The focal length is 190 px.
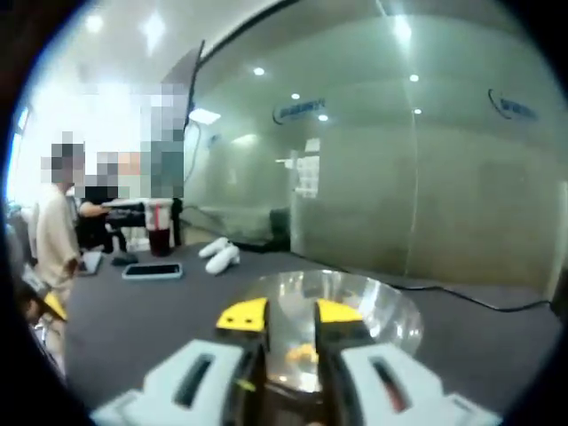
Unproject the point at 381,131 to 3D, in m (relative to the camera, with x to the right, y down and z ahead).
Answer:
(0.255, -0.239, 0.453)

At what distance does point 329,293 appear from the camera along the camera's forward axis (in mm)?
224

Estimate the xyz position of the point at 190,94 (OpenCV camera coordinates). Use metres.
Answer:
(-0.334, -0.397, 0.452)

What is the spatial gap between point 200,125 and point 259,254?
110.6cm

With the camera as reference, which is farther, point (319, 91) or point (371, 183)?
point (319, 91)

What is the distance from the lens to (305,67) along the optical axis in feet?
1.883

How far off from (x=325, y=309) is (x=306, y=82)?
0.742 meters

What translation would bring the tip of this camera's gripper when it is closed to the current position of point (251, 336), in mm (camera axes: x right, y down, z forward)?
(-28, -6, -64)

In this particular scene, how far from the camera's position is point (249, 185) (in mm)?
814

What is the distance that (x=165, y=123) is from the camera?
57.8 cm

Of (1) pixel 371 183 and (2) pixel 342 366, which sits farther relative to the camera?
(1) pixel 371 183

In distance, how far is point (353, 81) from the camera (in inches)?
18.69

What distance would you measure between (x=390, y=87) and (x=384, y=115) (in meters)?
0.106

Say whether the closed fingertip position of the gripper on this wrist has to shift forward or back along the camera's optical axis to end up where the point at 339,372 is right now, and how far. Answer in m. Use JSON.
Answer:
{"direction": "back", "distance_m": 0.081}

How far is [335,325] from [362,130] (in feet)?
1.793

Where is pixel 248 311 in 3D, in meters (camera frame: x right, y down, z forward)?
(-0.023, 0.051, 0.087)

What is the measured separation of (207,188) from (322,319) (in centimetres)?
115.1

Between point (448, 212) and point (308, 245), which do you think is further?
point (308, 245)

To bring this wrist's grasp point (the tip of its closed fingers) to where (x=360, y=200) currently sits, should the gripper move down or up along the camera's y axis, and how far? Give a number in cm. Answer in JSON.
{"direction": "up", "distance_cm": 9.9}

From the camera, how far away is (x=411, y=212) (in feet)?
1.394

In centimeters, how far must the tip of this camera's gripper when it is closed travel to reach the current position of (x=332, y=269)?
39.0

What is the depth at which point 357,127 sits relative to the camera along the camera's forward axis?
0.497 meters

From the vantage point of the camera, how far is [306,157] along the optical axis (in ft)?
2.034

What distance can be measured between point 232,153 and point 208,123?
434 millimetres

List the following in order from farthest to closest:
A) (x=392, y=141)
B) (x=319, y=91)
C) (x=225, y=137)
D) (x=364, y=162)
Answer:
(x=225, y=137)
(x=319, y=91)
(x=364, y=162)
(x=392, y=141)

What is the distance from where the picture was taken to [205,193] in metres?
1.097

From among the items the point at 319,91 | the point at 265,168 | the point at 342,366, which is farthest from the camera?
the point at 265,168
